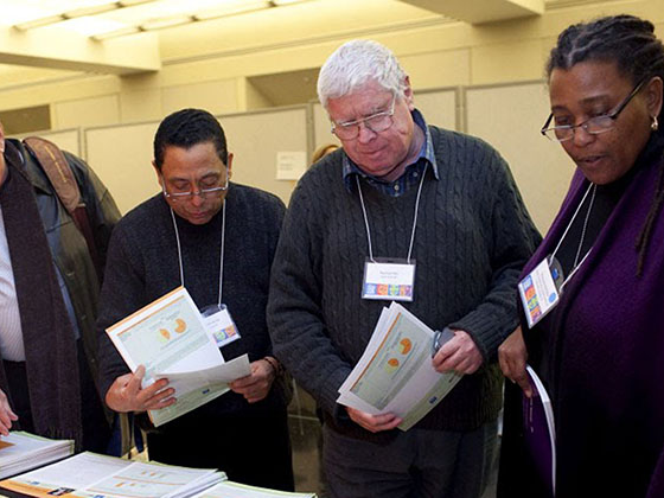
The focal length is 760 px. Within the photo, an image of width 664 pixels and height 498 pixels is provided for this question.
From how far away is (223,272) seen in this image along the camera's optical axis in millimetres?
1687

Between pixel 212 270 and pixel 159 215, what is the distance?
178 millimetres

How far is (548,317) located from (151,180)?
4.01 metres

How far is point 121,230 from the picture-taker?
67.5 inches

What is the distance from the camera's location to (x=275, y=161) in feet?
13.9

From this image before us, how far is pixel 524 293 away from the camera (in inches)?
51.0

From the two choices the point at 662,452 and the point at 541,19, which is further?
the point at 541,19

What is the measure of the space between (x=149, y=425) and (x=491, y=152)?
0.96 metres

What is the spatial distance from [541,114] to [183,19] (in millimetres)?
4969

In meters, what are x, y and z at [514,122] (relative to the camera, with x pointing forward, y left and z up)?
(3.63, -0.86, 0.60)

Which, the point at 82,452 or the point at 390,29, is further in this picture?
the point at 390,29

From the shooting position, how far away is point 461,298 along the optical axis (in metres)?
1.45

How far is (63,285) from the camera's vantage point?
186cm

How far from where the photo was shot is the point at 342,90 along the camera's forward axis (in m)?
1.41

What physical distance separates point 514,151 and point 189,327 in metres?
2.47

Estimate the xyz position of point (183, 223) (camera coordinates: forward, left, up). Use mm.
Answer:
(1707, 335, 57)

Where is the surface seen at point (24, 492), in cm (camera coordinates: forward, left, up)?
(138, 56, -45)

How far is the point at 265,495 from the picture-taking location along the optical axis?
51.9 inches

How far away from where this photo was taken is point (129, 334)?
1.48 m

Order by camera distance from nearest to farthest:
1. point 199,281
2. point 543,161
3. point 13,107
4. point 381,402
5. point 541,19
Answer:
point 381,402, point 199,281, point 543,161, point 541,19, point 13,107

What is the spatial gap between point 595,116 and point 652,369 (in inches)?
13.5

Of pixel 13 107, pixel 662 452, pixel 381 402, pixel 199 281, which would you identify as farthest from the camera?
pixel 13 107

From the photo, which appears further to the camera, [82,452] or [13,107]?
[13,107]
